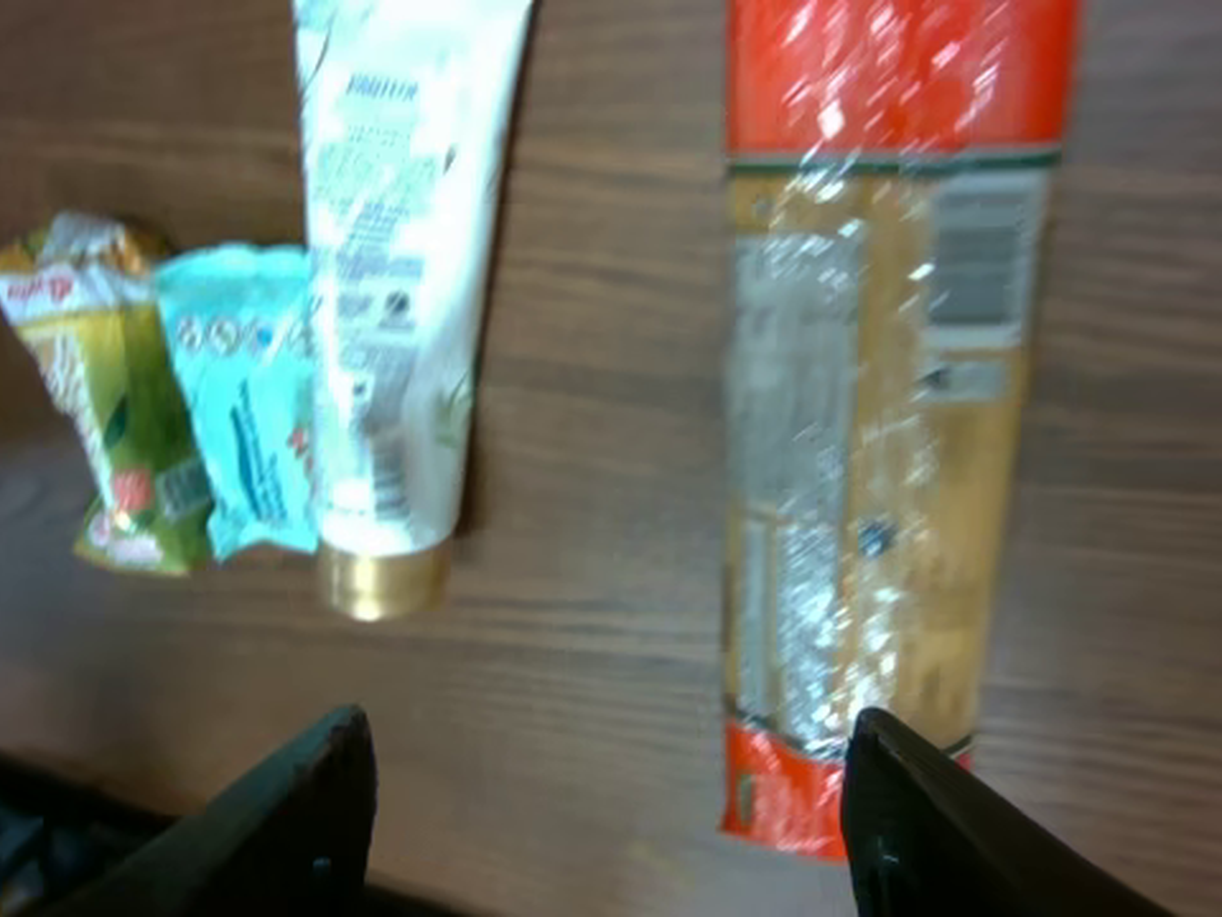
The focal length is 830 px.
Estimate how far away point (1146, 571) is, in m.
0.251
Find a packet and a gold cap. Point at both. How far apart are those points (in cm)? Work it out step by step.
Packet: at (67, 278), depth ≈ 29.4 cm
Gold cap: at (372, 587), depth ≈ 28.7 cm
Offset across the image ≈ 15.7 cm
Depth offset = 29.4 - 28.7 = 0.7 cm
Straight-line distance = sqrt(offset across the image^2 + depth offset^2) = sqrt(15.7^2 + 0.7^2) = 15.7 cm
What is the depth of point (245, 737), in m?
0.421
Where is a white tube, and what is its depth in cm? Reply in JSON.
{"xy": [406, 64], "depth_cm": 24.3}
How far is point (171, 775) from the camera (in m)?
0.454
